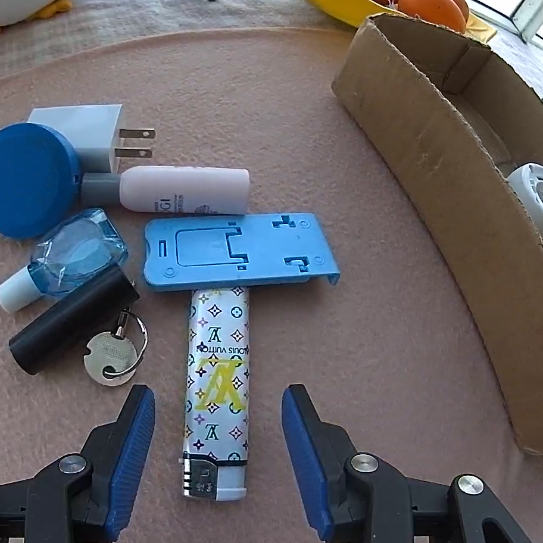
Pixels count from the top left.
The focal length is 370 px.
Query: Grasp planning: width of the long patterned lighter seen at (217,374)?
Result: 2.2 cm
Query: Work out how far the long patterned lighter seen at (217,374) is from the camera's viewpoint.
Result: 12.7 cm
